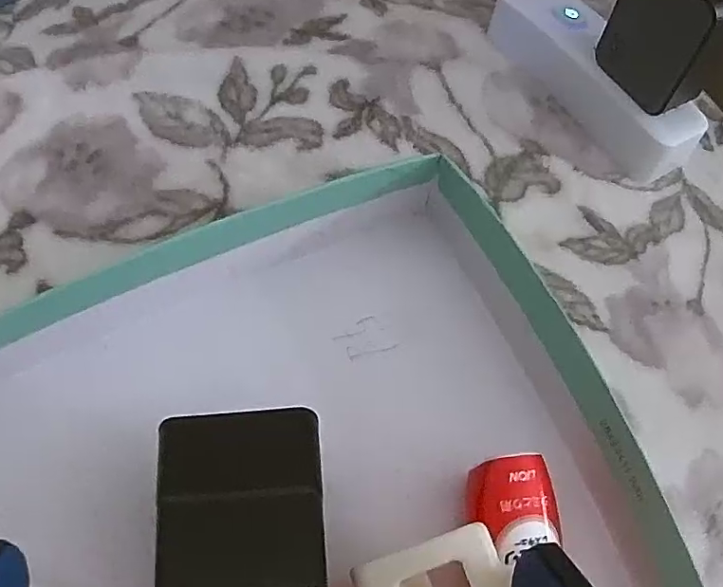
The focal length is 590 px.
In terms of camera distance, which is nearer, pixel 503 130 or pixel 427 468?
pixel 427 468

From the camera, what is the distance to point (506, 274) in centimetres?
18.8

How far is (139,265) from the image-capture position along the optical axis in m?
0.168

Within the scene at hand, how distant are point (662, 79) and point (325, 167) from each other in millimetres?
149

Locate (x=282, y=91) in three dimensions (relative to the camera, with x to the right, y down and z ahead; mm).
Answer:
(-32, -90, 247)

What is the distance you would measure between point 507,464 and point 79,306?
136mm

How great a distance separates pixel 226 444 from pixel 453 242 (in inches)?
4.36

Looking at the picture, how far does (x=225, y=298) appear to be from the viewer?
0.190m

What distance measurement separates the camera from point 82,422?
6.49 inches

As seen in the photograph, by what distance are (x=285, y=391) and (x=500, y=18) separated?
0.714ft

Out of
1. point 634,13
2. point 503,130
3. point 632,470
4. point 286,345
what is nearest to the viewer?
point 632,470

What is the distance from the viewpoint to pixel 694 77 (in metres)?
0.210

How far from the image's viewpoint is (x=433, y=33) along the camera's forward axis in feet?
0.922

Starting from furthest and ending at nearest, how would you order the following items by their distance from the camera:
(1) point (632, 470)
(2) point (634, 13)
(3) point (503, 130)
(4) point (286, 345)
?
(3) point (503, 130)
(2) point (634, 13)
(4) point (286, 345)
(1) point (632, 470)

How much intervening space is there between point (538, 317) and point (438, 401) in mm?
42

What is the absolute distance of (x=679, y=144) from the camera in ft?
0.758

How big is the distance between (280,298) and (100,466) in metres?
0.080

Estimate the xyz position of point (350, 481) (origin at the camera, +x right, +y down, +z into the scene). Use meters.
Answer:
(-0.002, 0.055, 0.166)

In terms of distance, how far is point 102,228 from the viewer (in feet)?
0.671

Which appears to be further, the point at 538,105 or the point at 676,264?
the point at 538,105

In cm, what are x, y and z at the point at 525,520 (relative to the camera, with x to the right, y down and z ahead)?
(4.6, 5.9, 14.5)

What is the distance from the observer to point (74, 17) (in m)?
0.276

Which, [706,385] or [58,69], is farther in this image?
[58,69]
